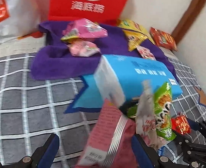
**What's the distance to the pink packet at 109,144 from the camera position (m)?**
Roughly 0.105 m.

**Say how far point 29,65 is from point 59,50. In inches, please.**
That's roughly 2.6 in.

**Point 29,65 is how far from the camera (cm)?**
About 18.9 cm from the camera.

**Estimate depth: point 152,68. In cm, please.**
The depth is 19.9 cm.

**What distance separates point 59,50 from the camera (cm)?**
22.1 cm or so.

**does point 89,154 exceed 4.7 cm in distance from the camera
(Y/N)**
Y

